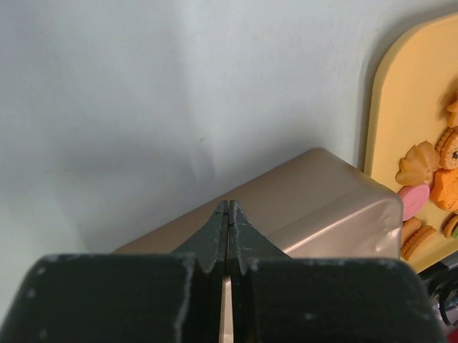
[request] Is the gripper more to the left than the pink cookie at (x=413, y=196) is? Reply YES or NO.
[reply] YES.
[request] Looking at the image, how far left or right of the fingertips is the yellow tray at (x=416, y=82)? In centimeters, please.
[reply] right: 13.5
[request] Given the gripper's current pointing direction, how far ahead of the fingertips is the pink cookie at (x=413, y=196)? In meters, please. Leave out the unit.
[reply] 0.070
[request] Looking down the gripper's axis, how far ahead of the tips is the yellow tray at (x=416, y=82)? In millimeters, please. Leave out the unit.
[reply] 96
